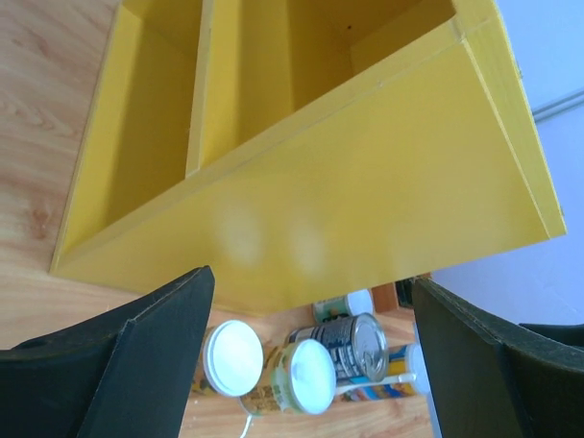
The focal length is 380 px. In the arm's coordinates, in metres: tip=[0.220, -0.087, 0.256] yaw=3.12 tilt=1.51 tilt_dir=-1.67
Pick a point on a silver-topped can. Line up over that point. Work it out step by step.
Silver-topped can: at (355, 343)
Going straight down, the gripper lands at: (44, 369)
Offset right in the picture ≈ 0.272 m
Offset up in the picture ≈ 0.078 m
Picture right, in the arm's axes = (cos(yaw), sin(yaw)) = (cos(3.12), sin(3.12)) = (-1.000, 0.022)
Picture up, in the arm's axes = (-sin(yaw), cos(yaw)) = (-0.022, -1.000)
Move = offset right × picture right + offset up × picture up = 0.272 × (-1.000, 0.022) + 0.078 × (-0.022, -1.000) = (-0.274, -0.072) m
Goal = tip + move = (0.220, -0.087) + (-0.274, -0.072) = (-0.054, -0.159) m
Length of the move = √((-0.274)² + (-0.072)²) = 0.283 m
Already lined up (within 0.02 m)? 0.283 ≥ 0.02, so no
